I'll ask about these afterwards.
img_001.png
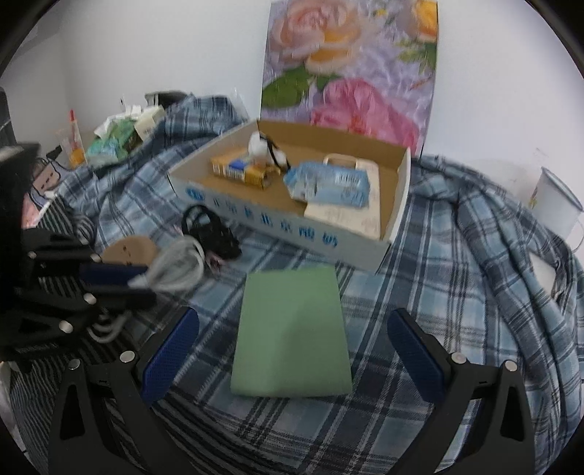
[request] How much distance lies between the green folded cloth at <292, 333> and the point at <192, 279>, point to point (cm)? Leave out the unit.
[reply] 8.8
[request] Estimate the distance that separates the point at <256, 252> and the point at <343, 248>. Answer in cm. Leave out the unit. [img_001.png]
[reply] 7.5
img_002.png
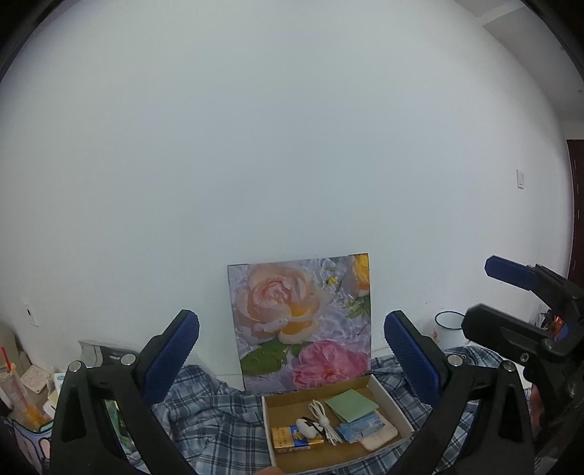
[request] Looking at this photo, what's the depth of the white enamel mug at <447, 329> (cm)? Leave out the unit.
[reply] 44.7
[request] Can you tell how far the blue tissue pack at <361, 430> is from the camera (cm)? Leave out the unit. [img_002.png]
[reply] 27.7
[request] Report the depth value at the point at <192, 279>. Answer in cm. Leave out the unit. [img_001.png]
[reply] 16.3
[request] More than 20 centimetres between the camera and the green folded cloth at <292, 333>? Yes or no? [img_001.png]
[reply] no
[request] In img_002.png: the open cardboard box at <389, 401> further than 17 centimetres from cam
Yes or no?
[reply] yes
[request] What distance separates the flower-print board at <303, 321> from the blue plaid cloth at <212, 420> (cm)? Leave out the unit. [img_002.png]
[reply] 28.6
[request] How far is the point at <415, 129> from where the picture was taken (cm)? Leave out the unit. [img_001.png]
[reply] 25.3
